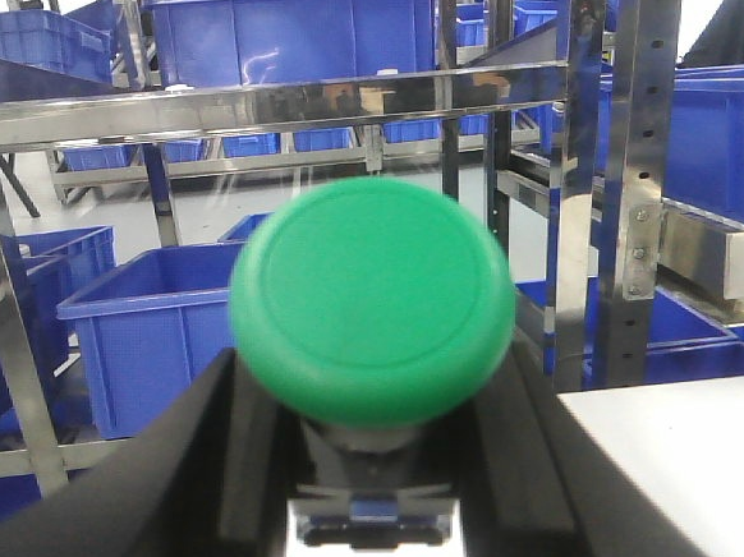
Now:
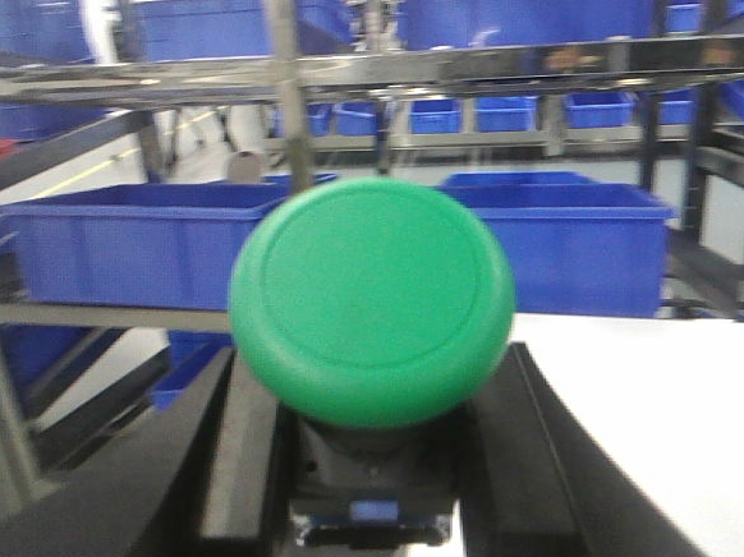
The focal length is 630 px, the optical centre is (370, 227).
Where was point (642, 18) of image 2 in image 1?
[424, 38]
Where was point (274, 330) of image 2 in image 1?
moved
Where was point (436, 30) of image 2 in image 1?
[195, 56]
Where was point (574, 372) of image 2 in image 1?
hidden
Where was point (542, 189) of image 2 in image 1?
hidden
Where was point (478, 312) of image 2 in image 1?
moved
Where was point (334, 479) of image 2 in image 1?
moved
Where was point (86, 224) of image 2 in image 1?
out of view
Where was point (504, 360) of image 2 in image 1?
on the gripper
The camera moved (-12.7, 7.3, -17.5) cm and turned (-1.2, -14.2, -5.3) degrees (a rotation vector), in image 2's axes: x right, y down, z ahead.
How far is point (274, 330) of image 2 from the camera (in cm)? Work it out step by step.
Same point in image 1: it moved, so can't triangulate
Depth ≈ 7.9 cm
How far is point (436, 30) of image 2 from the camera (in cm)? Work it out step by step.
Same point in image 1: (195, 56)
Lens distortion: small
Corrected for the turn = (195, 56) rotated by (1.2, 14.2, 5.3) degrees = (371, 40)
Parallax in x = 371 - 436 = -65 px
Pixels from centre = 371 - 370 = 1 px
Depth = (focal length * move right - pixels from centre * move ahead) / parallax = (630 * (-12.7) - 1 * (-17.5)) / (-65) = (-8001 - (-17.5)) / (-65) = -7983.5 / (-65) = 122.8 cm
